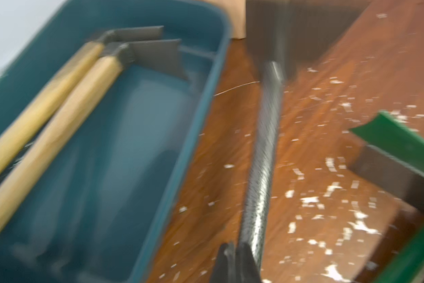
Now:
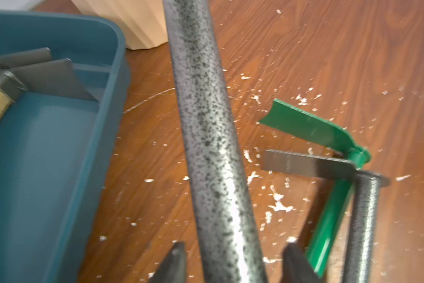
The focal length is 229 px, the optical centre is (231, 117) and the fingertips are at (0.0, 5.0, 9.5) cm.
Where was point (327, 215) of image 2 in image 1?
[412, 250]
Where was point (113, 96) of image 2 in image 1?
[215, 81]
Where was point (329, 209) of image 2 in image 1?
[417, 245]
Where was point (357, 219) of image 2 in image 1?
out of view
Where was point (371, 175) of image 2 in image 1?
out of view
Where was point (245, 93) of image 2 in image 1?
[335, 98]
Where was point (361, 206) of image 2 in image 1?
out of view
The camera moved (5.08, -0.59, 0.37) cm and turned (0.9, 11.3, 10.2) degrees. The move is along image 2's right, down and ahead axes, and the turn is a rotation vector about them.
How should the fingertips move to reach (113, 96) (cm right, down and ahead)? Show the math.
Same point in image 1: (215, 81)
Lens distortion: small
Without the rotation = (215, 81) rotated by (-0.9, -11.3, -10.2) degrees = (163, 91)
Shift in x = 163 − 113 = 50 px
Pixels from centre = 163 − 231 = -68 px
Depth = (focal length × move right − pixels from centre × move ahead) / shift = (229 × 5.08 − (-68) × 0.37) / 50 = (1163.32 − (-25.16)) / 50 = 1188.48 / 50 = 23.8 cm
Right of the camera = (x − centre x) × depth / focal length = (113 − 231) × 23.8 / 229 = -12.3 cm
Down from the camera = (y − centre y) × depth / focal length = (96 − 117) × 23.8 / 229 = -2.2 cm
Offset = (right, down, depth) − fingertips = (-12.3, -2.2, 23.8) − (0.0, 5.0, 9.5) = (-12.3, -7.2, 14.3) cm
Between the fingers? no
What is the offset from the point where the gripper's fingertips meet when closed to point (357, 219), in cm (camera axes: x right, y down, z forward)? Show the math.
Same point in image 1: out of view, so can't triangulate
Depth ≈ 21.3 cm
Right of the camera ≈ 11.7 cm
Down from the camera ≈ 8.7 cm
Offset = (right, down, depth) − fingertips = (11.7, 8.7, 21.3) − (0.0, 5.0, 9.5) = (11.7, 3.7, 11.8) cm
Between the fingers? no
